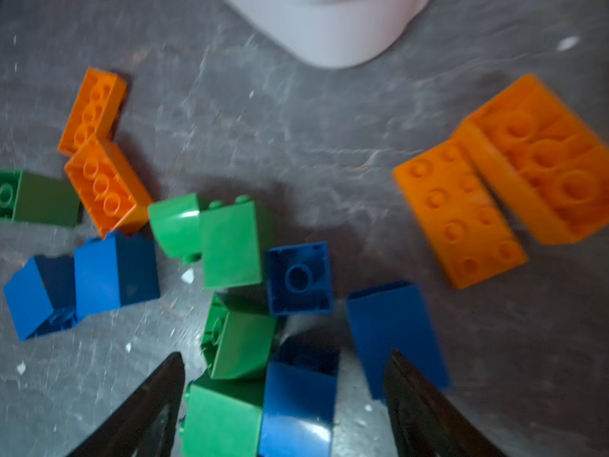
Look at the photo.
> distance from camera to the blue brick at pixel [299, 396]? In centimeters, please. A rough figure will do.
The camera is 12 cm from the blue brick at pixel [299, 396].
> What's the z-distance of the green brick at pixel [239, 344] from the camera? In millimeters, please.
About 129 mm from the camera.
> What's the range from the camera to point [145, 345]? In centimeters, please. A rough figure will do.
Around 17 cm.
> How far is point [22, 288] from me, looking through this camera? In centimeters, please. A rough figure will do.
15 cm.
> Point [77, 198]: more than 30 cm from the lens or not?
No.
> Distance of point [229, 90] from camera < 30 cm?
Yes.
